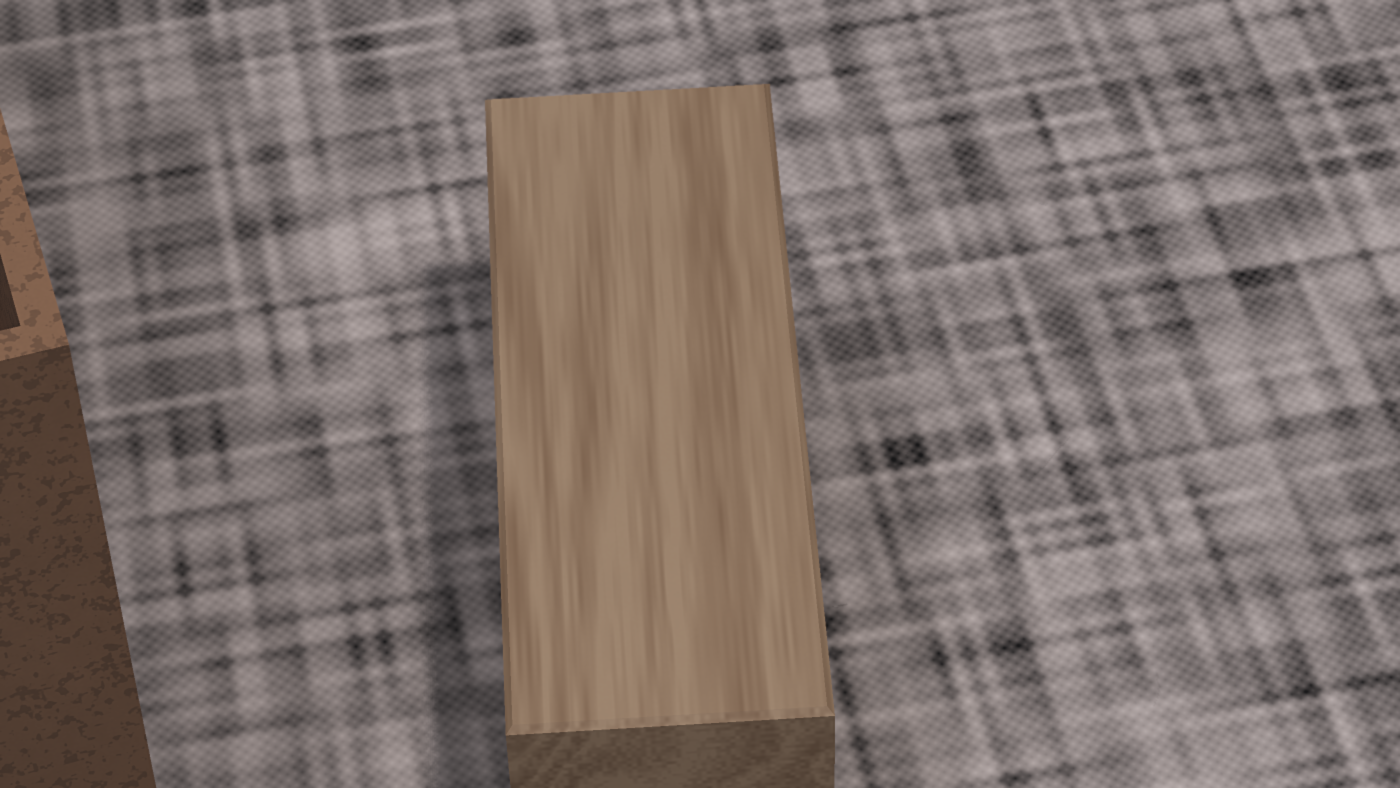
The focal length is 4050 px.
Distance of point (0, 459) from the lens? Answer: 0.650 metres
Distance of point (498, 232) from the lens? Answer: 0.780 metres
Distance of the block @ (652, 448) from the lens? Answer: 0.742 metres
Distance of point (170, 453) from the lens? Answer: 0.849 metres
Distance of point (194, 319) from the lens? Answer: 0.876 metres
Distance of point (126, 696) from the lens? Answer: 0.700 metres
